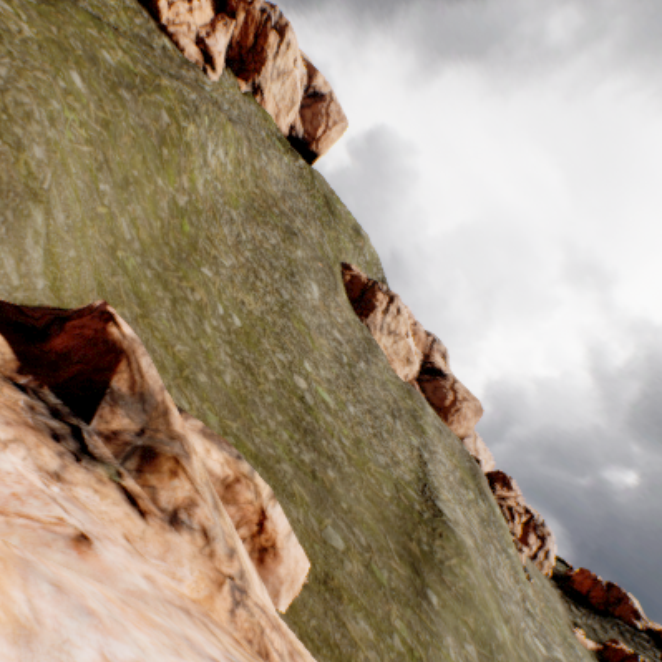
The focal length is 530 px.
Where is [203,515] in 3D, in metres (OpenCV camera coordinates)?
(-2.70, 3.87, 10.54)

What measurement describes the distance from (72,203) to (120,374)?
979cm

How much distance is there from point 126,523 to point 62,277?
10804 millimetres

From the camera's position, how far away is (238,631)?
27.7 ft

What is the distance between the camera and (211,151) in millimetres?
41955

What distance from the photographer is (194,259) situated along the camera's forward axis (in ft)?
103

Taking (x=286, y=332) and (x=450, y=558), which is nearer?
(x=450, y=558)

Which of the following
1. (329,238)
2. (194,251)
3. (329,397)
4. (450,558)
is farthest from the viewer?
(329,238)

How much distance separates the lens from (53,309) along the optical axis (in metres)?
14.9

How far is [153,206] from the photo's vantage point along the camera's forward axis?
94.6ft

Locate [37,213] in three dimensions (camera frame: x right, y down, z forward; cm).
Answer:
(-943, -374, 1631)

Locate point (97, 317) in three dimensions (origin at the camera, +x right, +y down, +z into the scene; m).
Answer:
(-6.06, -0.33, 13.09)

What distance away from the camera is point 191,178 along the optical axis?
117ft

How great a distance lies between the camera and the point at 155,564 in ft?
27.3

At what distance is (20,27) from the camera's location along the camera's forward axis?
2268 cm

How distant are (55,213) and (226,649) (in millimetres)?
15872

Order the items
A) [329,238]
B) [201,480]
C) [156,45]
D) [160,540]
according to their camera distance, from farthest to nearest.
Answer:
[329,238] → [156,45] → [201,480] → [160,540]

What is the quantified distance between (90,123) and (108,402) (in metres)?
17.8

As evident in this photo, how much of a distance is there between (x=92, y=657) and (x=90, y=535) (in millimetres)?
4378

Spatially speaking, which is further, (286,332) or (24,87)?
(286,332)

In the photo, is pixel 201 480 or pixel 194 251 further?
pixel 194 251

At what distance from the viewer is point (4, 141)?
1613 cm

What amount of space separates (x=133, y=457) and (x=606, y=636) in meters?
61.3
